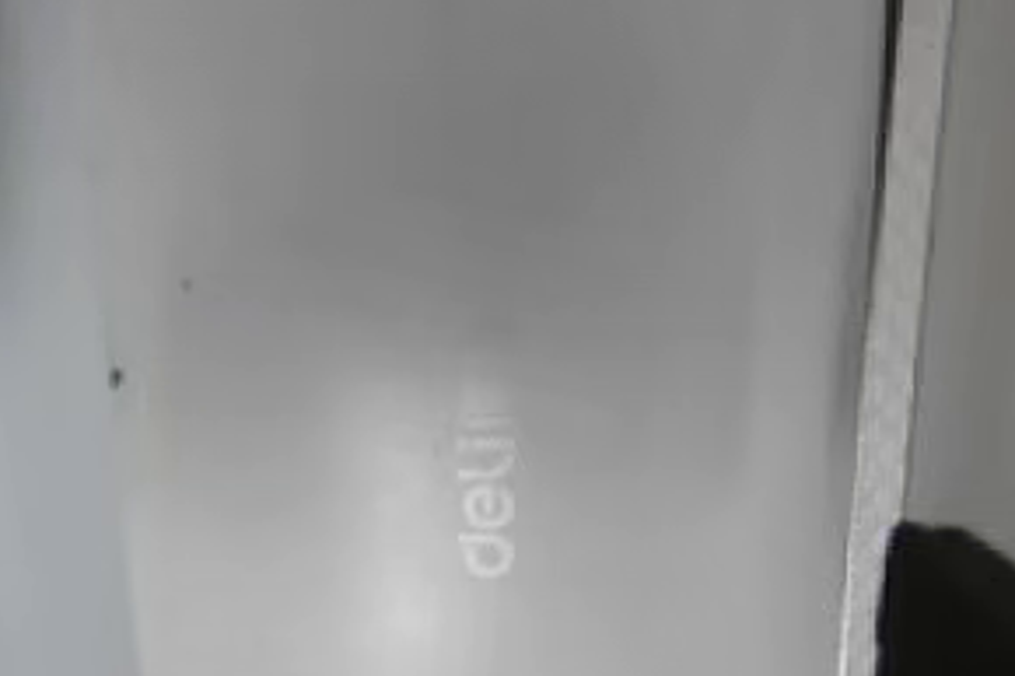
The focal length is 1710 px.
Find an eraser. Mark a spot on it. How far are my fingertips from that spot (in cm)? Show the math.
Where the fingertips would meet: pixel (366, 654), depth ≈ 12.1 cm
Eraser: pixel (481, 253), depth ≈ 13.4 cm
Ahead = object depth − fingertip depth = 13.4 − 12.1 = 1.3 cm
Right of the fingertips ≈ 0.9 cm
Down from the fingertips ≈ -2.9 cm
Distance = √(ahead² + right² + down²) = √(1.3² + 0.9² + (-2.9)²) = 3.3 cm
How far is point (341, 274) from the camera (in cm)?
13.4
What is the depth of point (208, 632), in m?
0.146
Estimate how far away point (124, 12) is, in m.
0.129
